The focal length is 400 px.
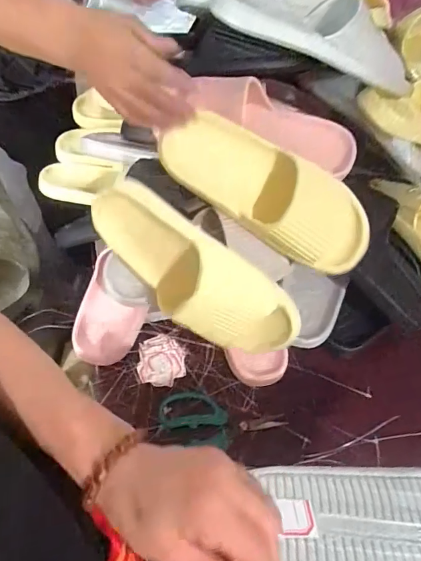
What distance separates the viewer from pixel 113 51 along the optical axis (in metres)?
0.35

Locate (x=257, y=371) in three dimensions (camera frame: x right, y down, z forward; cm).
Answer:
(6.1, 11.7, 51.6)

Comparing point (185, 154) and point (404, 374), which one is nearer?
point (185, 154)

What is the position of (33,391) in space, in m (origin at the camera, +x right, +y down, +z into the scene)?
(-0.125, 0.079, 0.284)

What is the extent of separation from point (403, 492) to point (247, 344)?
0.20m

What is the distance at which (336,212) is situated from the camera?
1.507 ft

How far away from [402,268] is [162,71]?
0.41m

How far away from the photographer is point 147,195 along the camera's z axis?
1.438 feet

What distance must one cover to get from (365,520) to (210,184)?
0.36 m

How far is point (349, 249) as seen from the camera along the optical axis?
47.8 centimetres

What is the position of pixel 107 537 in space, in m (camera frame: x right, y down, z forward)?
(-0.074, 0.184, 0.289)

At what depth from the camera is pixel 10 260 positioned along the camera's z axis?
77.7cm

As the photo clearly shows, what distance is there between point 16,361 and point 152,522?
0.15 m

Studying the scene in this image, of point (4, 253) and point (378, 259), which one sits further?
point (4, 253)

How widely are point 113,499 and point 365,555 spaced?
180mm

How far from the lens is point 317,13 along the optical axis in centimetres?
50.5

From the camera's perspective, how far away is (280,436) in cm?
49.1

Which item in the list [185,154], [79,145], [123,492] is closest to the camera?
[123,492]

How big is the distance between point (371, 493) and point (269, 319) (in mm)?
188

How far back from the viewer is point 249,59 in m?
0.46

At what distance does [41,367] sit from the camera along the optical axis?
0.30 meters

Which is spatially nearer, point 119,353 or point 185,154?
point 185,154

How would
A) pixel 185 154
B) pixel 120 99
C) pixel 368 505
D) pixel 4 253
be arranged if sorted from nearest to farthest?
pixel 368 505, pixel 120 99, pixel 185 154, pixel 4 253
